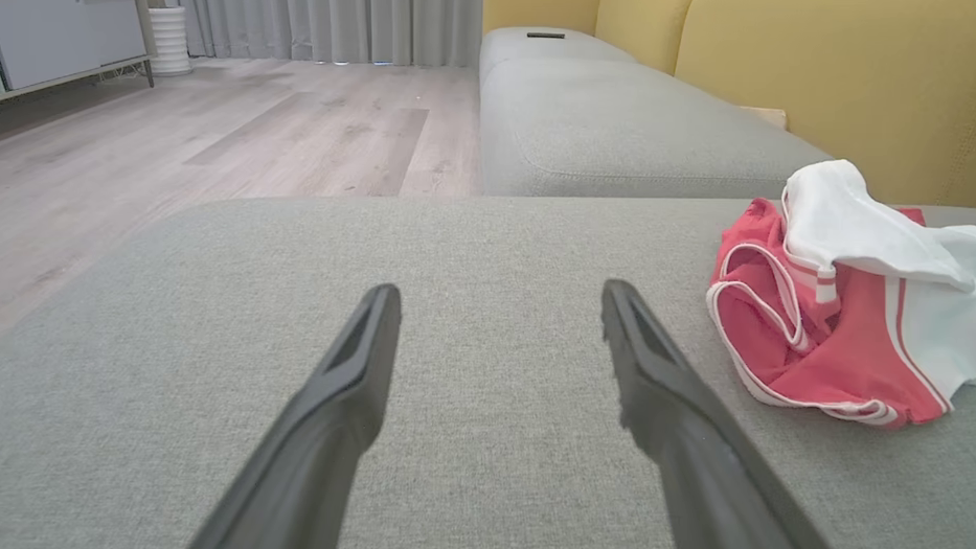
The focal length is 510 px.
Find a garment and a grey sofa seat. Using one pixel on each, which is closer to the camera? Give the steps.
Garment: at (862, 318), depth: about 26.7 cm
Grey sofa seat: at (30, 501), depth: about 21.0 cm
Comparison: 21.0 < 26.7
Answer: grey sofa seat
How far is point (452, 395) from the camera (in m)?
0.266
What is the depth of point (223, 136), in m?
1.942
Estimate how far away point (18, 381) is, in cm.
27.5
